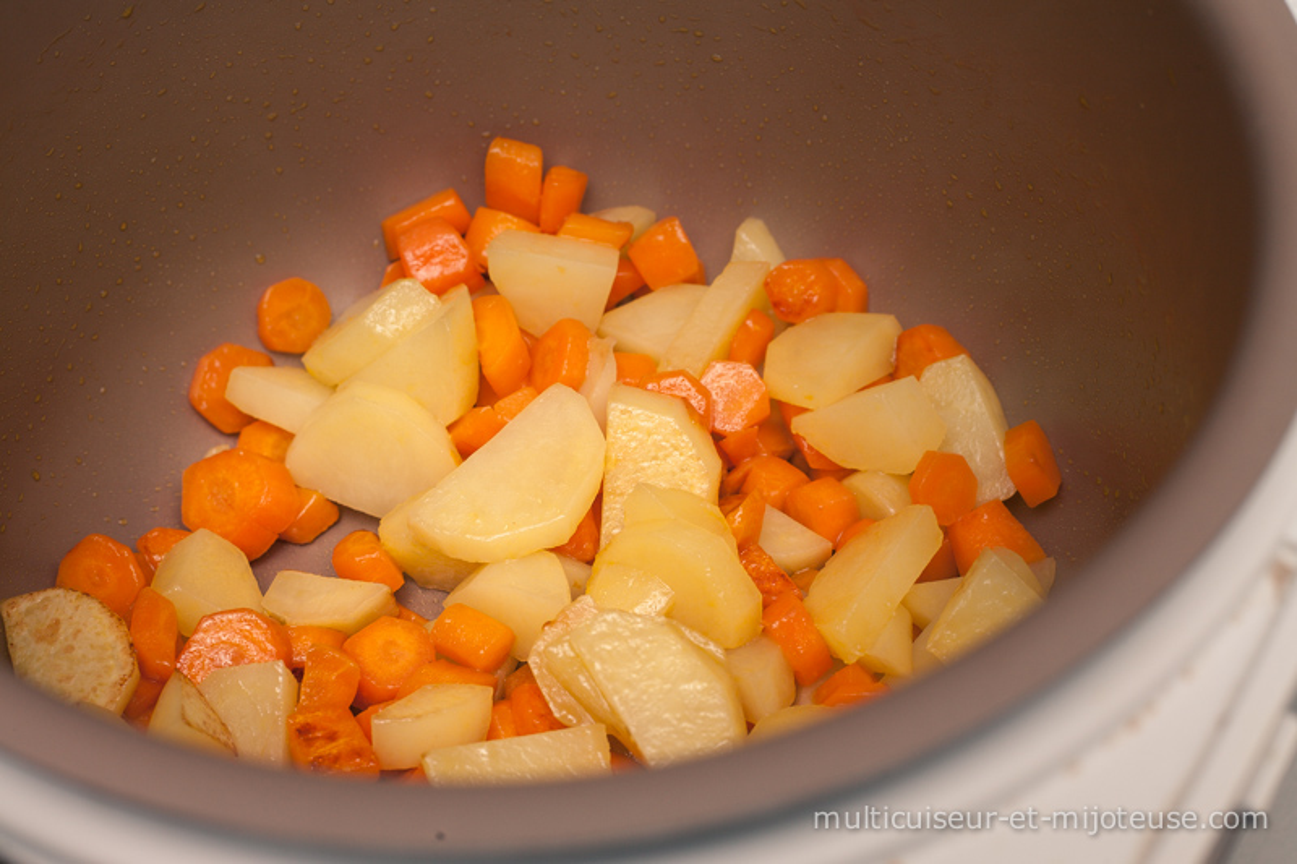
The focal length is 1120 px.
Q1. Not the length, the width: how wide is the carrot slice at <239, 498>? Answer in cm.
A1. 2.6 cm

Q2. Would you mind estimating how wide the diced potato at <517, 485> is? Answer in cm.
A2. 2.5 cm

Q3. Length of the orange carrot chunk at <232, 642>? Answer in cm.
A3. 2.3 cm

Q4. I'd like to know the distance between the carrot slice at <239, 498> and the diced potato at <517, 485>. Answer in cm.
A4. 6.6 cm

